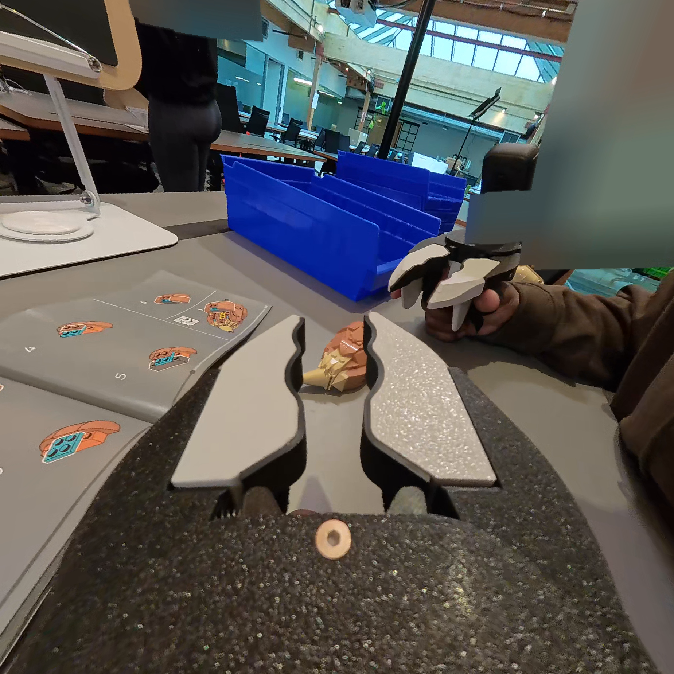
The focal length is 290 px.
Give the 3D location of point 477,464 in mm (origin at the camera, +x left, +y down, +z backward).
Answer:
(-31, 29, -66)

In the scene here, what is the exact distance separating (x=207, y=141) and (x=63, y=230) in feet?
4.11

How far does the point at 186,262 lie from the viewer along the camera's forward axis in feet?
1.17

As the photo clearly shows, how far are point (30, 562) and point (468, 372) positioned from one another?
0.34 meters

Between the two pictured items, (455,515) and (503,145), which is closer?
(455,515)

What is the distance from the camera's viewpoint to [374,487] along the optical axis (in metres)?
0.18

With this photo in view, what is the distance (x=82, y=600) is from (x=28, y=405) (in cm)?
14.5

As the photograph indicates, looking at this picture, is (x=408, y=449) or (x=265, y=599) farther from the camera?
(x=408, y=449)

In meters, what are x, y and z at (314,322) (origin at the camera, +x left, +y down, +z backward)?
(0.024, -0.016, -0.323)

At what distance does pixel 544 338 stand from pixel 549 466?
350 millimetres

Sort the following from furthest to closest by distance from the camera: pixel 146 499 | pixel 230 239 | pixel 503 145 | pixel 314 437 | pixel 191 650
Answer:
pixel 230 239 > pixel 503 145 > pixel 314 437 > pixel 146 499 > pixel 191 650

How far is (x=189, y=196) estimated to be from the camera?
1.868ft

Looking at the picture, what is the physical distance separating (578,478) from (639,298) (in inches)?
10.13

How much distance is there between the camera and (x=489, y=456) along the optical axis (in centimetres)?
6.7

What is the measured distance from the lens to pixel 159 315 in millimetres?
245

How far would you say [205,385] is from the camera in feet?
0.29

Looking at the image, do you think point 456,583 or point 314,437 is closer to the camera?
point 456,583

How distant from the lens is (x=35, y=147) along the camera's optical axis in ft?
4.33

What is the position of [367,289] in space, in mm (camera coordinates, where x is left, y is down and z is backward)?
(-39, -61, -380)

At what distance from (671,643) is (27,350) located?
15.56 inches

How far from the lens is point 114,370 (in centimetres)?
17.6

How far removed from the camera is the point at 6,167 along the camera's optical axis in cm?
137.7

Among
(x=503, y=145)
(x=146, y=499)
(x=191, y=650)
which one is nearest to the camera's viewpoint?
(x=191, y=650)
